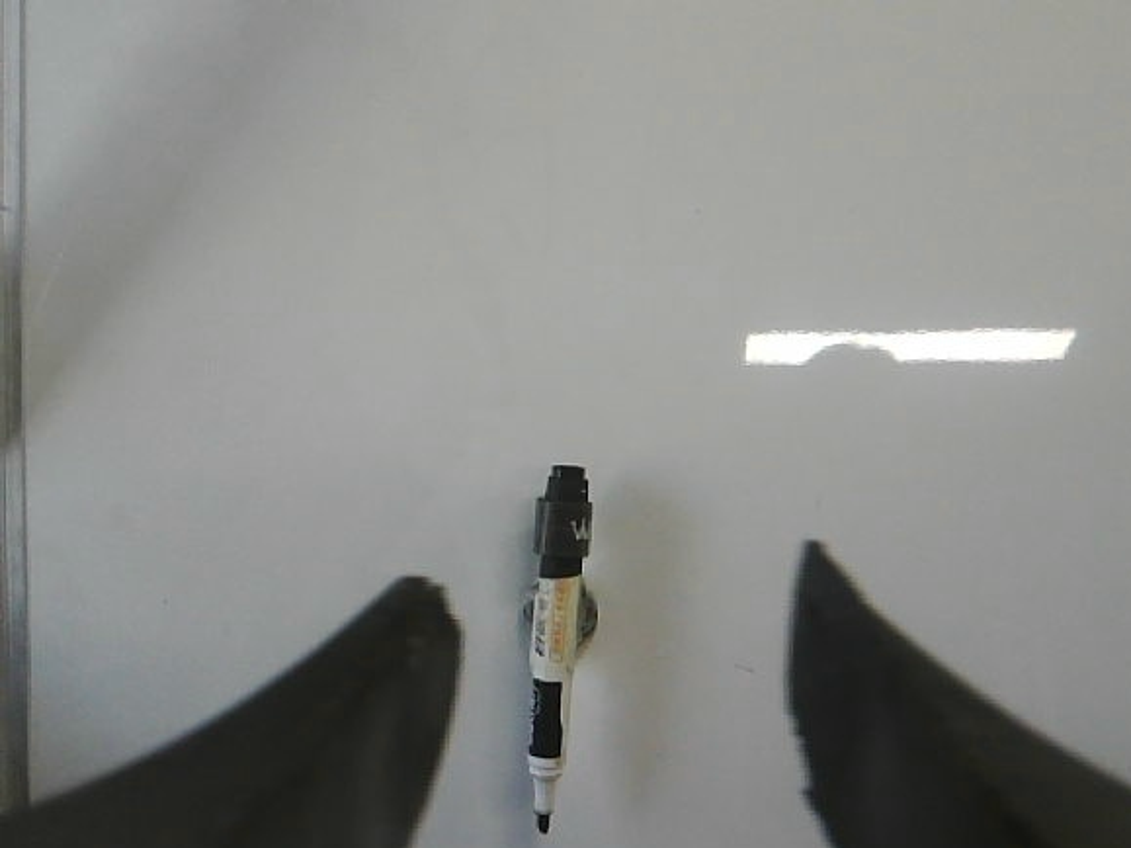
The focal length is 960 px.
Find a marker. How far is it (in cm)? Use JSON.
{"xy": [561, 516], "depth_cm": 35.0}
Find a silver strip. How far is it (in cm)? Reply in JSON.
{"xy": [14, 639], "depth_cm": 39.0}
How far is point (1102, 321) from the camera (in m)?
0.371
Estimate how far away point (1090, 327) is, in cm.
37.1
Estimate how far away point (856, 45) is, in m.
0.378
